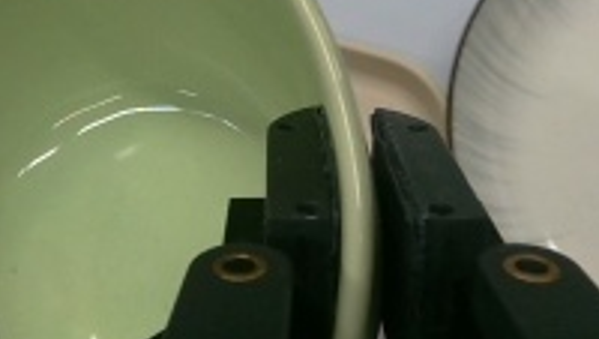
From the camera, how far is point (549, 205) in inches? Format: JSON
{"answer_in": 7.3}
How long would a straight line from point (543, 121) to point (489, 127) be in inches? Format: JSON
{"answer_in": 0.8}
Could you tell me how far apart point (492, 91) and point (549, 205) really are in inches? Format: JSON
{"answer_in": 1.4}
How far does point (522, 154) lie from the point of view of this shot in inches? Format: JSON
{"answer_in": 7.3}
